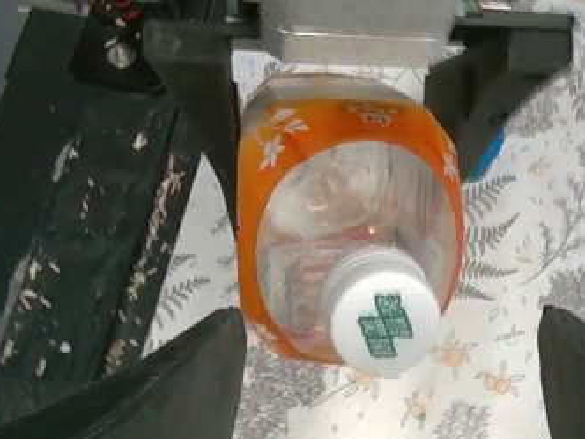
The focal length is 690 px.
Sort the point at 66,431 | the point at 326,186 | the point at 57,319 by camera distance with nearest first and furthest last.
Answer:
1. the point at 66,431
2. the point at 326,186
3. the point at 57,319

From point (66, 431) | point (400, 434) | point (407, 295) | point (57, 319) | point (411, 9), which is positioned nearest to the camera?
point (66, 431)

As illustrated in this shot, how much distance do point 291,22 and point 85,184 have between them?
385 mm

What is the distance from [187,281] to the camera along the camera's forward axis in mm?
469

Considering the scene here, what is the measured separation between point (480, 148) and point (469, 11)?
2.72 inches

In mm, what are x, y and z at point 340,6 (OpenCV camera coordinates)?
(10, -43, 141)

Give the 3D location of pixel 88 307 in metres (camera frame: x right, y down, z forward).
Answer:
(-0.130, 0.057, 0.471)

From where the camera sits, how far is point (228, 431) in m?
0.14

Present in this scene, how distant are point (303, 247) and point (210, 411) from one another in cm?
9.8

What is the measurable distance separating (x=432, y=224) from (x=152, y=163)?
0.32 metres

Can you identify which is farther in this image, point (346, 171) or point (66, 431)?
point (346, 171)

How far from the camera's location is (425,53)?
0.15 meters

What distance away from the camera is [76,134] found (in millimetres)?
515

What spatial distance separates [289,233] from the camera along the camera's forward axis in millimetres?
218

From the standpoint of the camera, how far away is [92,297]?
473mm

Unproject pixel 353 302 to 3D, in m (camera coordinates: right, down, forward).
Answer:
(0.015, 0.021, 0.173)

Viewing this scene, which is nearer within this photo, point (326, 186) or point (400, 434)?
point (326, 186)

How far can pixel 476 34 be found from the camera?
210 mm

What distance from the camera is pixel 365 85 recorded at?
23.9 centimetres

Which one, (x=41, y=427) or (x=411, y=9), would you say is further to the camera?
(x=411, y=9)

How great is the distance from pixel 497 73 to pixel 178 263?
0.31m

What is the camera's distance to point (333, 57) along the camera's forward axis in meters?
0.15

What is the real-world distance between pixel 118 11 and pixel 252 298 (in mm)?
377
